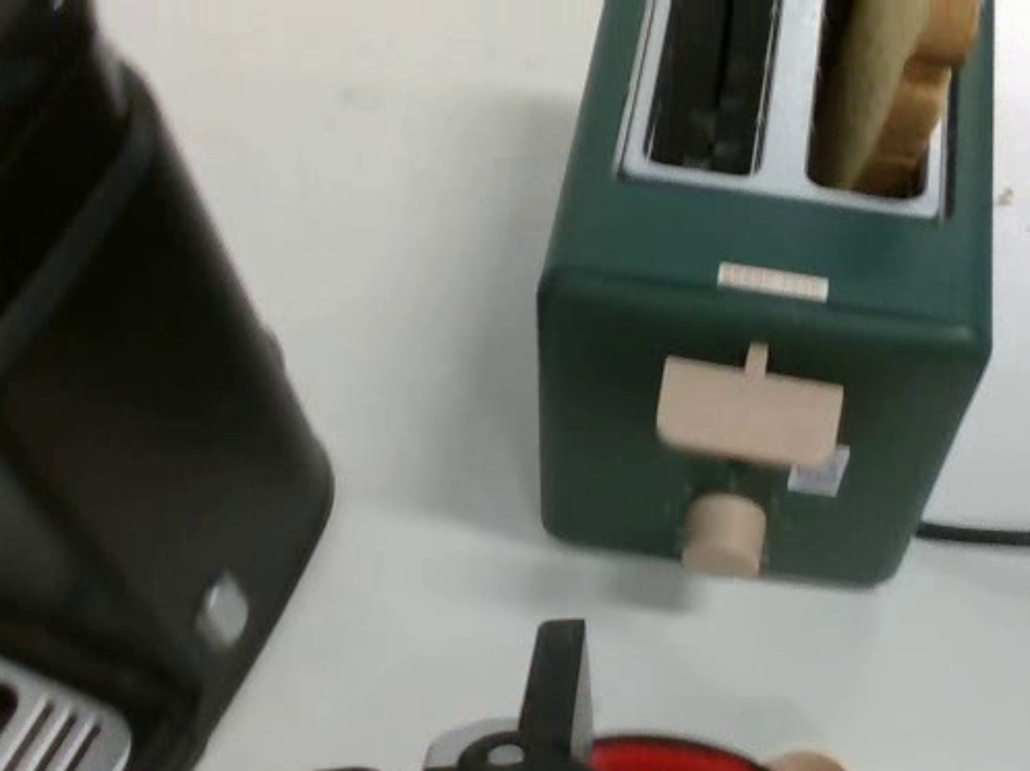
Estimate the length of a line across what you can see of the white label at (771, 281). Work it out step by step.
Actual span ≈ 3.0 cm
Endpoints: (718, 274), (828, 290)
Span in the image = √((828 - 718)² + (290 - 274)²) = 111 px
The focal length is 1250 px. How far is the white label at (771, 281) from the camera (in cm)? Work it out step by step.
Distance = focal length × actual span / span in the image = 1250 × 3.0 / 111 = 33.8 cm
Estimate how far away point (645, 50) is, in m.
0.39
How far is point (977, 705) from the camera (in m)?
0.45
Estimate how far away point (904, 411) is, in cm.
36.4
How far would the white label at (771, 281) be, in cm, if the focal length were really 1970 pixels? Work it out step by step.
Distance = focal length × actual span / span in the image = 1970 × 3.0 / 111 = 53.2 cm
